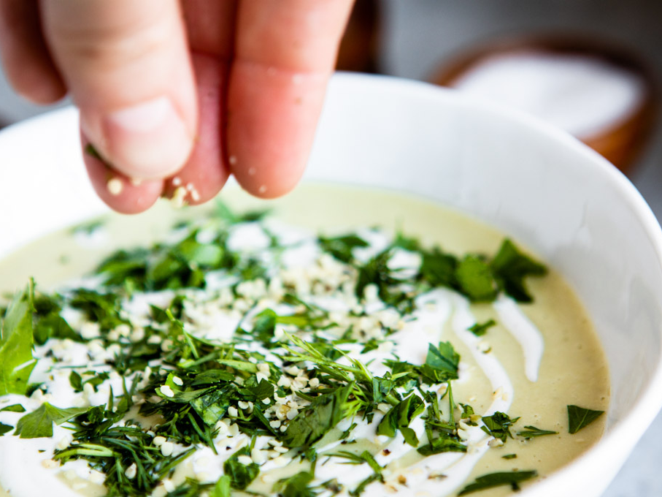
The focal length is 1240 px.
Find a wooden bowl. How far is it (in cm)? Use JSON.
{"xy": [609, 52], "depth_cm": 35.1}
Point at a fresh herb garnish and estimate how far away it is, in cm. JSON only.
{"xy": [4, 352], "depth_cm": 20.1}
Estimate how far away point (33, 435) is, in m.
0.195
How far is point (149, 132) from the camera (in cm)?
16.5
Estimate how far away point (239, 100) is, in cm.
19.4
